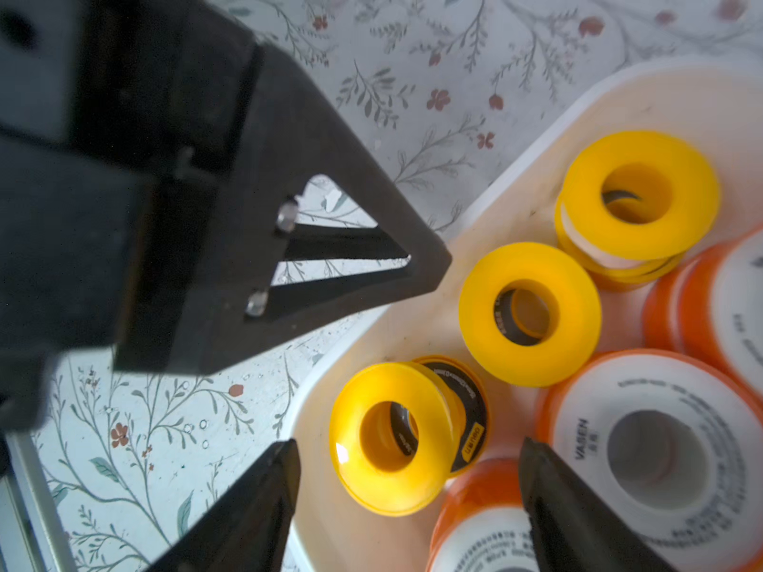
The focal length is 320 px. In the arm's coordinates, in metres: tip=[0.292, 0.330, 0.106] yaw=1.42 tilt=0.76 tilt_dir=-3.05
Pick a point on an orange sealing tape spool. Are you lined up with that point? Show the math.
Orange sealing tape spool: at (670, 442)
Where the gripper would land if it went straight down: (428, 440)
Gap right in the image ≈ 0.095 m
Gap up in the image ≈ -0.001 m
Image right, in the arm's axes = (cos(yaw), sin(yaw)) = (cos(1.42), sin(1.42)) = (0.150, 0.989)
Image up, in the arm's axes = (-sin(yaw), cos(yaw)) = (-0.989, 0.150)
Move = gap right × image right + gap up × image up = 0.095 × (0.150, 0.989) + (-0.001) × (-0.989, 0.150) = (0.015, 0.094) m
Target = tip + move = (0.292, 0.330) + (0.015, 0.094) = (0.307, 0.424) m
Length of the move = √(0.015² + 0.094²) = 0.095 m
Lined up (within 0.02 m)? 0.095 ≥ 0.02, so no
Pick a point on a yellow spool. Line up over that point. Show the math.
Yellow spool: at (533, 267)
Where the gripper would land if it went straight down: (428, 440)
Gap right in the image ≈ 0.047 m
Gap up in the image ≈ 0.067 m
Image right, in the arm's axes = (cos(yaw), sin(yaw)) = (cos(1.42), sin(1.42)) = (0.150, 0.989)
Image up, in the arm's axes = (-sin(yaw), cos(yaw)) = (-0.989, 0.150)
Move = gap right × image right + gap up × image up = 0.047 × (0.150, 0.989) + 0.067 × (-0.989, 0.150) = (-0.059, 0.057) m
Target = tip + move = (0.292, 0.330) + (-0.059, 0.057) = (0.233, 0.387) m
Length of the move = √((-0.059)² + 0.057²) = 0.082 m
Lined up to begin with (within 0.02 m)? 0.082 ≥ 0.02, so no
